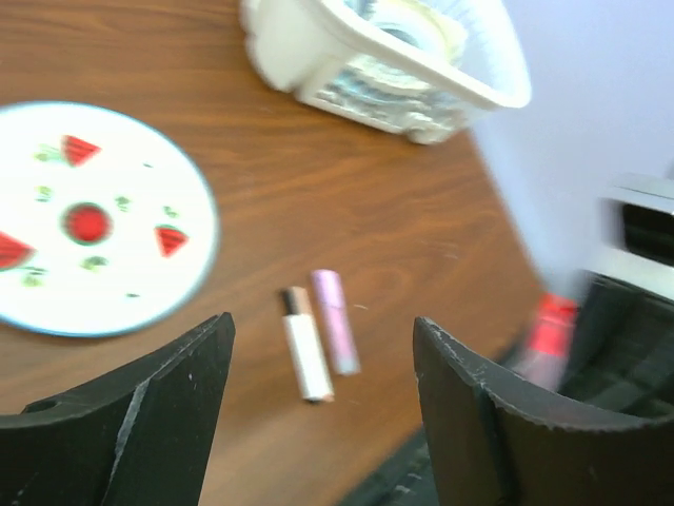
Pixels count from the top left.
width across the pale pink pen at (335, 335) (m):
0.03
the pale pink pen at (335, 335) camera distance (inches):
18
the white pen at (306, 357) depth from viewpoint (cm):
43
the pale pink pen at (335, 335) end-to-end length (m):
0.12
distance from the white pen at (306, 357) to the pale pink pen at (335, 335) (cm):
4
